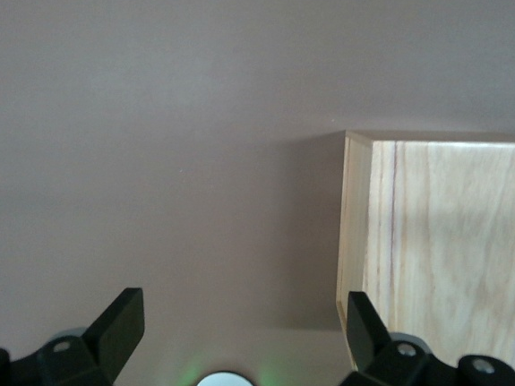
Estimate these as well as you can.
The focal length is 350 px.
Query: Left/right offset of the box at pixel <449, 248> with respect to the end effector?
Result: 9.7 inches to the right
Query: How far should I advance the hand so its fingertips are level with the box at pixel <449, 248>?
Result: 11.1 inches
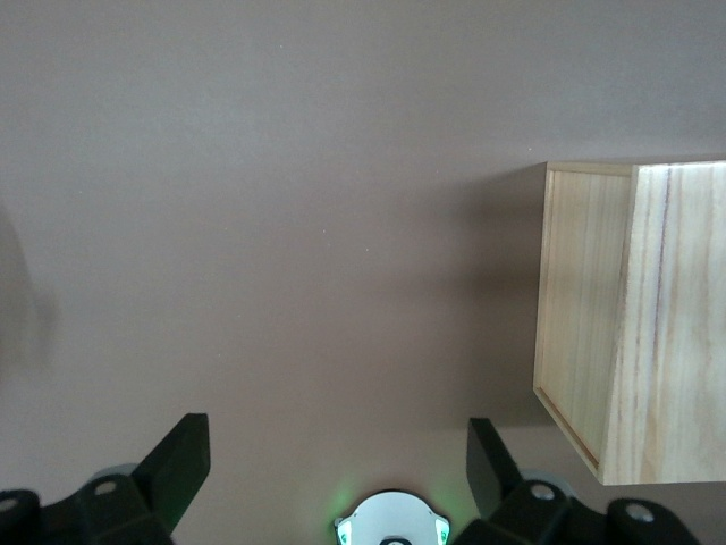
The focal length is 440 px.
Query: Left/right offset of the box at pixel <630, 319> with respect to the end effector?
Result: 10.6 inches to the right
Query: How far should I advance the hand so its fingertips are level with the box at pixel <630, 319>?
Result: 10.5 inches
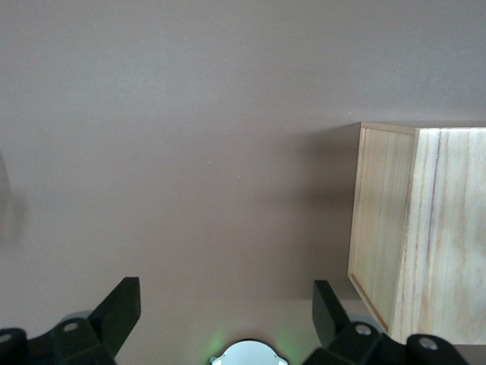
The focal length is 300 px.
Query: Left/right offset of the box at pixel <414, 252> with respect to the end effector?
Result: 10.2 inches to the right
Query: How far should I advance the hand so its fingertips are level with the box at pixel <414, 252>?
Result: 10.3 inches
